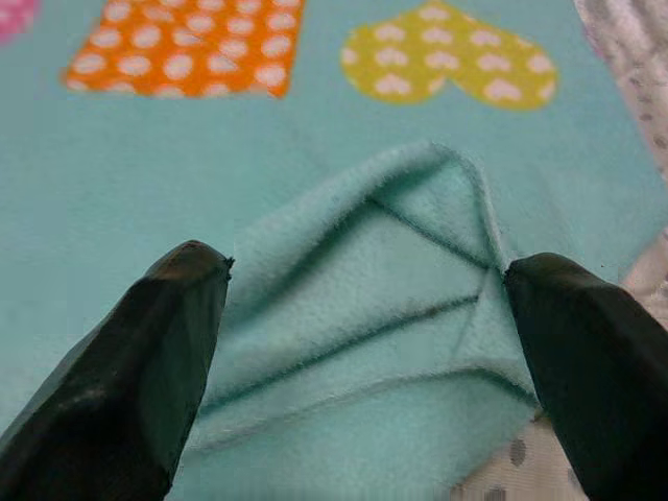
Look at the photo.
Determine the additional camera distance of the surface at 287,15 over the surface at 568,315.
Roughly 20.1 centimeters.
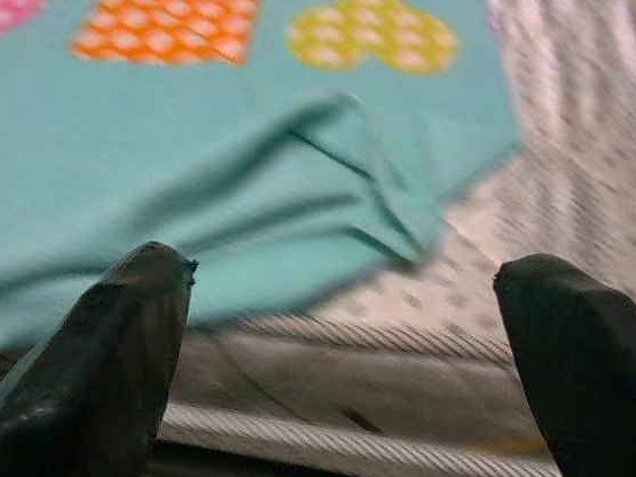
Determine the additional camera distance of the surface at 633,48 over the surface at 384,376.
Roughly 16.6 centimeters.
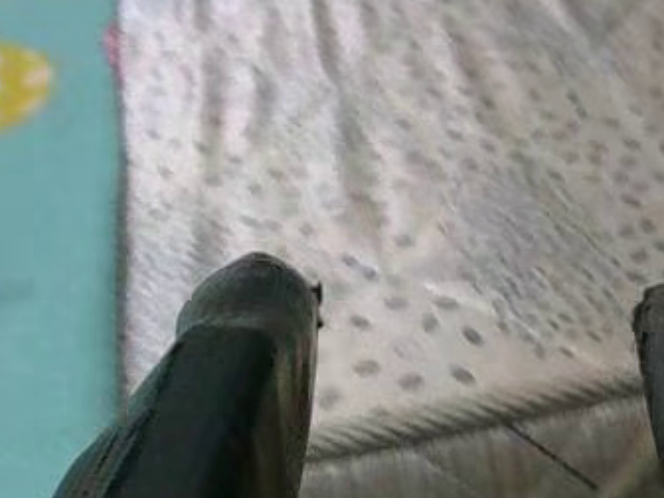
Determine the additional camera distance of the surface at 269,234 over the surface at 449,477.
Roughly 7.5 centimeters.
